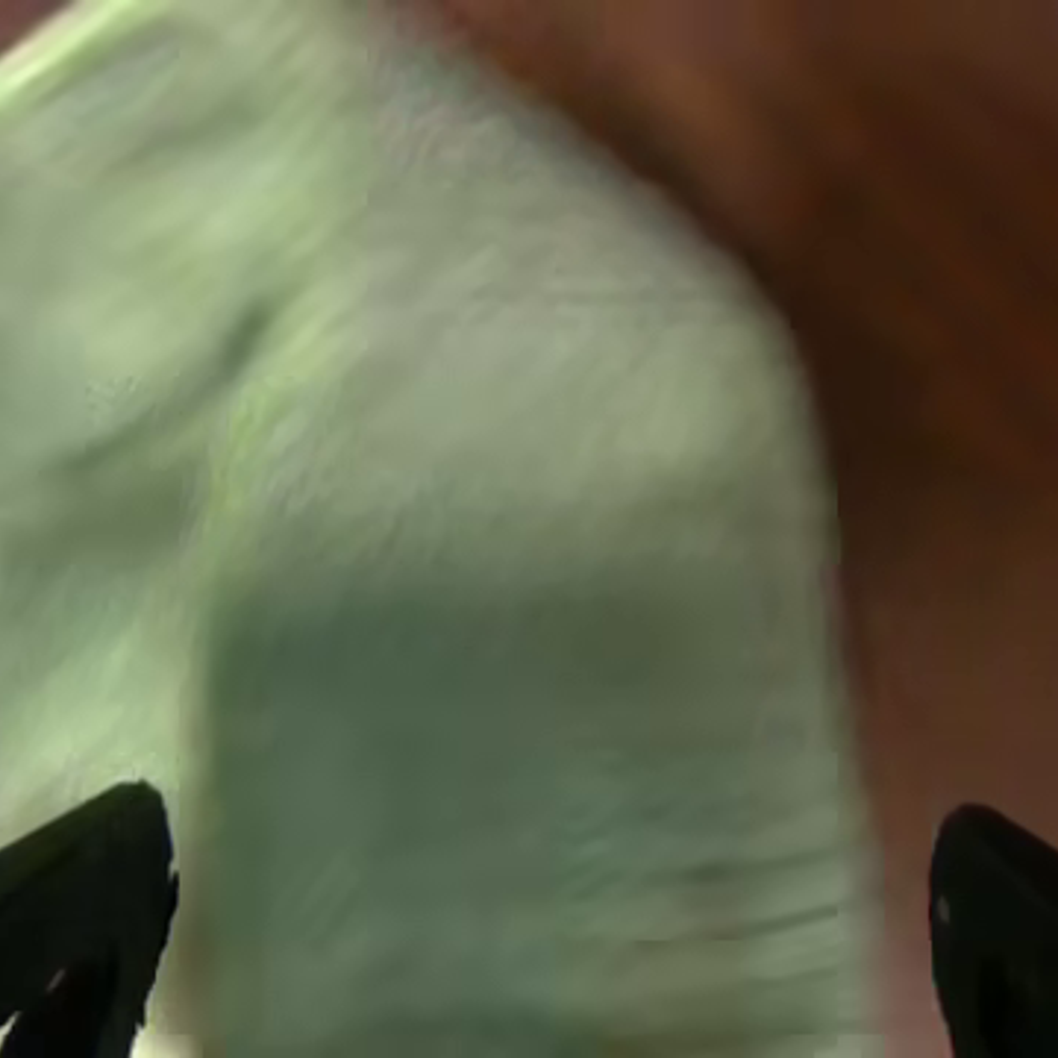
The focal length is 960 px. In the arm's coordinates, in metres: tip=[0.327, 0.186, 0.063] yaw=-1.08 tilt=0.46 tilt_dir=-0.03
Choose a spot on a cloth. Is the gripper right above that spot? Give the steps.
Cloth: pixel (251, 483)
Where the gripper would land: (457, 729)
Error right in the image ≈ -0.030 m
Error up in the image ≈ 0.039 m
Image right, in the arm's axes = (cos(yaw), sin(yaw)) = (cos(-1.08), sin(-1.08)) = (0.471, -0.882)
Image up, in the arm's axes = (-sin(yaw), cos(yaw)) = (0.882, 0.471)
Move = error right · image right + error up · image up = -0.030 · (0.471, -0.882) + 0.039 · (0.882, 0.471) = (0.020, 0.045) m
Target = tip + move = (0.327, 0.186) + (0.020, 0.045) = (0.347, 0.231) m
Length of the move = √(0.020² + 0.045²) = 0.049 m
Lined up (within 0.02 m)? 0.049 ≥ 0.02, so no
